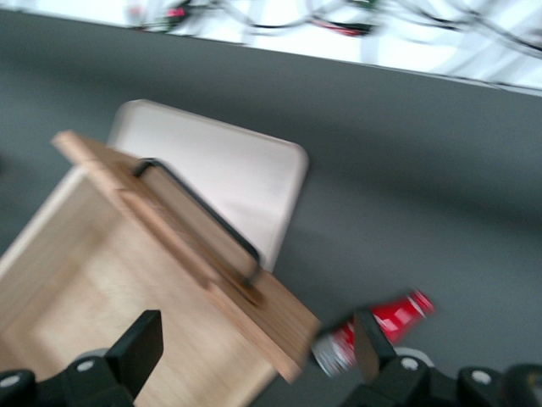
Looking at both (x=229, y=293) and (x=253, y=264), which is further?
(x=253, y=264)

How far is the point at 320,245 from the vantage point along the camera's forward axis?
1.788ft

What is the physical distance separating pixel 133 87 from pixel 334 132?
0.403m

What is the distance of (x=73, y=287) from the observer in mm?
391

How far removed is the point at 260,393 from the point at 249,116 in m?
0.480

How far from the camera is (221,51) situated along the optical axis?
1.974ft

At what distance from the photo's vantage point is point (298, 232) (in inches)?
21.83

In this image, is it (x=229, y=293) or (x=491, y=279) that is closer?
(x=229, y=293)

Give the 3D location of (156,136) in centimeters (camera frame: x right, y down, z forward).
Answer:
(-22.7, -13.0, 62.2)

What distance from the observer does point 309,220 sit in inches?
21.70

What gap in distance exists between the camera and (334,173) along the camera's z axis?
546 mm

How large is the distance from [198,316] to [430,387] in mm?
298

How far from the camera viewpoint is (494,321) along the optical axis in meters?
0.482

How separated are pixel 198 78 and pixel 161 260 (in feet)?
1.274

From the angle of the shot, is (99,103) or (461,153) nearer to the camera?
(461,153)

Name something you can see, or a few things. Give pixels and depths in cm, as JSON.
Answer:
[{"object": "red tube", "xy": [399, 316], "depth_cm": 48.0}, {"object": "handle", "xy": [211, 210], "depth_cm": 32.4}, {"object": "cream tray", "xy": [255, 177], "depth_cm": 57.6}]

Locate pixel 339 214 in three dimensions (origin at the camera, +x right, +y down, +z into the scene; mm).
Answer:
(106, 17, 541)

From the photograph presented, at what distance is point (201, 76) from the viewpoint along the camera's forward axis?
608 mm
